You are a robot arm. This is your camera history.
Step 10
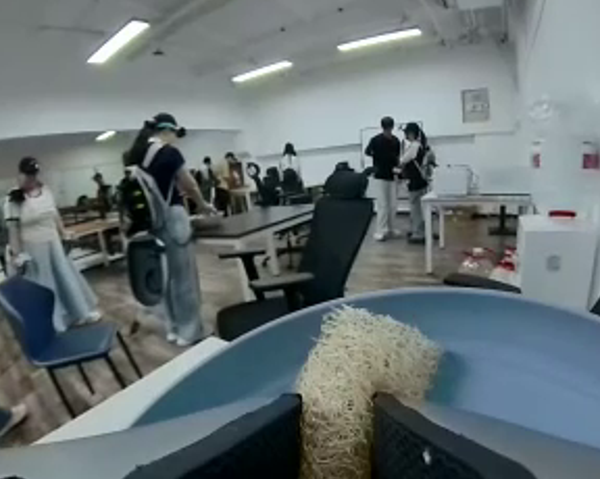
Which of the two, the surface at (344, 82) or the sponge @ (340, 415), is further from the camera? surface at (344, 82)
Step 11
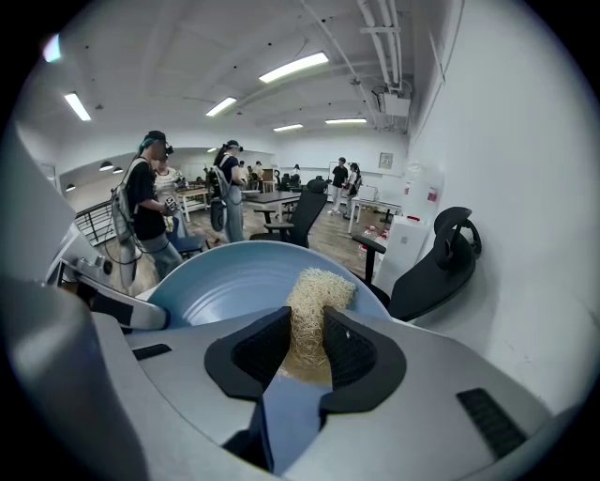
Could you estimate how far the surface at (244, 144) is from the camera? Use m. 4.69
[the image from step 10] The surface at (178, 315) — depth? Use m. 2.13
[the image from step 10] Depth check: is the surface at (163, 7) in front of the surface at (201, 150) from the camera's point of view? yes
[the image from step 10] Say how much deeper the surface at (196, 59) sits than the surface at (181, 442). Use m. 5.35
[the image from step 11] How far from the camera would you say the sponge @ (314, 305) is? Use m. 0.11
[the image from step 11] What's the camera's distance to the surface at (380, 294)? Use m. 0.84
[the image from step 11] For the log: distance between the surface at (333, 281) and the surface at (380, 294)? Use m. 0.91
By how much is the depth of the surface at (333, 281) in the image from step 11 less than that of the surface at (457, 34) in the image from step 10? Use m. 4.01
